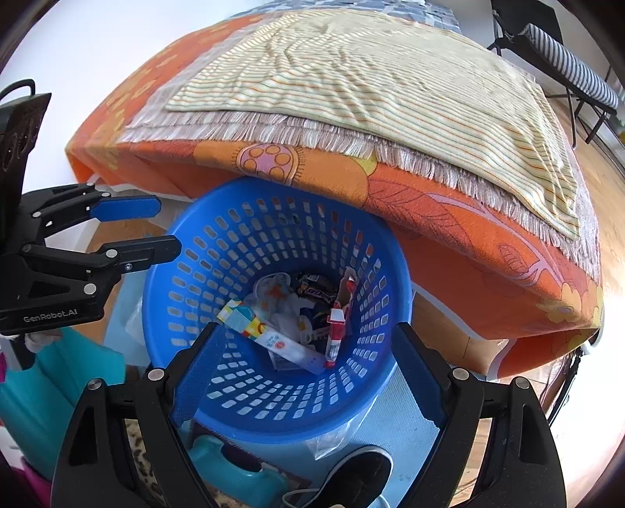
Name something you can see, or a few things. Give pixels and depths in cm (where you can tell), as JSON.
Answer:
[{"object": "red box", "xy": [340, 312]}, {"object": "black shoe", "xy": [355, 476]}, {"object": "fruit-print tube", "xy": [254, 328], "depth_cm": 32.9}, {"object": "blue perforated basket", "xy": [250, 234], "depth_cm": 31.2}]

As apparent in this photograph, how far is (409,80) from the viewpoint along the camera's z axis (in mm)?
187

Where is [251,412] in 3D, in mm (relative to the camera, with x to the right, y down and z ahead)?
(-53, 144, 191)

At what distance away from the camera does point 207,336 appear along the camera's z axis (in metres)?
0.09

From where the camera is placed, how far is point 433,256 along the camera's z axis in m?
0.20

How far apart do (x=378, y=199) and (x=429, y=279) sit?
142mm

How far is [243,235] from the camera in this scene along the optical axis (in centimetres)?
30.7

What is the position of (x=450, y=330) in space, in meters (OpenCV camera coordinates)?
(0.271, 0.134, 0.385)

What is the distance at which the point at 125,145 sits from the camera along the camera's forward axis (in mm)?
233

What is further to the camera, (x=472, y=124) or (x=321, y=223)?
(x=321, y=223)

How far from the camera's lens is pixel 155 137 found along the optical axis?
215mm

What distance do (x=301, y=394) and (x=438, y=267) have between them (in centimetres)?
21.7

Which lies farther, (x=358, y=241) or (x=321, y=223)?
(x=321, y=223)

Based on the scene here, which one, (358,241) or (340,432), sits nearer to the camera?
(358,241)

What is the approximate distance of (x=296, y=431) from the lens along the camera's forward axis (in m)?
0.14

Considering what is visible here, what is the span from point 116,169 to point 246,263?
1.155 ft

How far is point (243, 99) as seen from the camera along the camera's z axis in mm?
202

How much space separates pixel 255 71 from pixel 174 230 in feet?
0.69
